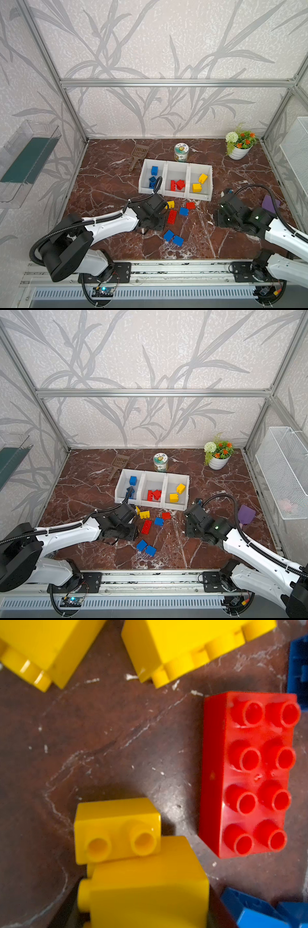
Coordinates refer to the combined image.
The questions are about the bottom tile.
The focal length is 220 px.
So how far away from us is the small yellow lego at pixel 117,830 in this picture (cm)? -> 7.9 centimeters
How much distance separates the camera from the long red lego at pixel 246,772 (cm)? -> 8.5 centimeters
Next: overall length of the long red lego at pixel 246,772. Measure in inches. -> 2.4 inches
